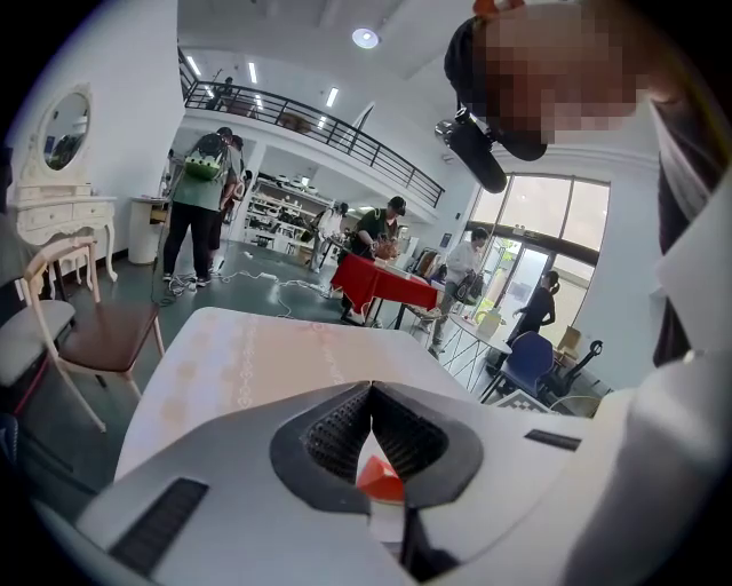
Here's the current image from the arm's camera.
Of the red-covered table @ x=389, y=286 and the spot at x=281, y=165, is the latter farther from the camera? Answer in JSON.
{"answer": true}

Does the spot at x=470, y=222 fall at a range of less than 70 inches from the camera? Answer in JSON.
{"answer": false}

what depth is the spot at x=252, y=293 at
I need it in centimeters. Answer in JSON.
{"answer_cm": 153.3}

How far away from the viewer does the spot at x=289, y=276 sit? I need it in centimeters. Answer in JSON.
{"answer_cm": 234.3}

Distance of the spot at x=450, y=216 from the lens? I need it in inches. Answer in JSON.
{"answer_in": 149.4}

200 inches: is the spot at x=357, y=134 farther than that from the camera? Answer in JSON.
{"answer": false}

